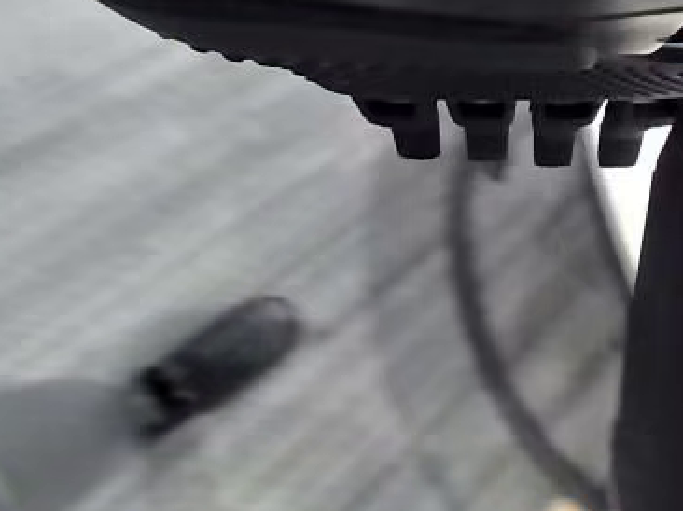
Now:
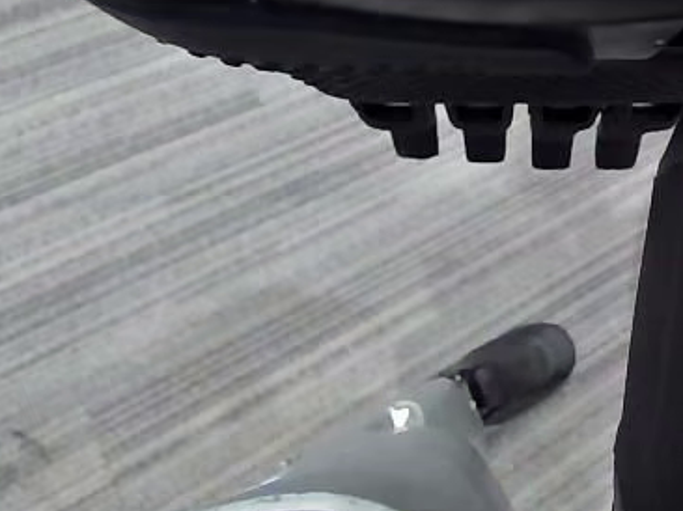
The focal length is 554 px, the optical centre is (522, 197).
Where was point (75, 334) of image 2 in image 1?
out of view
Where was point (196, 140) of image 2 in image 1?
out of view
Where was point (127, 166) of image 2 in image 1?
out of view
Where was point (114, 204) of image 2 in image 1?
out of view
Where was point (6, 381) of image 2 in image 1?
out of view
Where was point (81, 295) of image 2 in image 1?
out of view
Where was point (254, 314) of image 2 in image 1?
out of view
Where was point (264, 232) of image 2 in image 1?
out of view
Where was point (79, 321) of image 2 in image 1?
out of view
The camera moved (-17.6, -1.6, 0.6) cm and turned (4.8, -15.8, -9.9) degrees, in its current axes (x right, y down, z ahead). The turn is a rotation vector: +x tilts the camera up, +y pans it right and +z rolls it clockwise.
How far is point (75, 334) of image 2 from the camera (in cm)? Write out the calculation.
In image 1: out of view, so can't triangulate
Depth ≈ 52.6 cm
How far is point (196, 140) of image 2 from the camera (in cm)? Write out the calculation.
In image 1: out of view, so can't triangulate
Depth ≈ 58.2 cm
